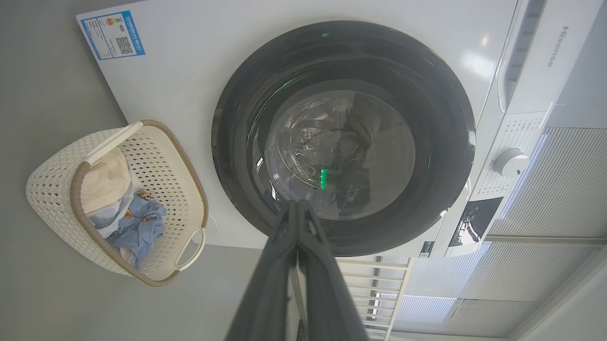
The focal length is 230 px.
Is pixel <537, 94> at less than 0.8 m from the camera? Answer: yep
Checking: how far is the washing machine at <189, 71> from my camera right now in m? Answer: about 0.402 m
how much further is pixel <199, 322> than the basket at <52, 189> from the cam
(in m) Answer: about 0.447 m
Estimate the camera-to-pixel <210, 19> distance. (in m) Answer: about 0.352 m
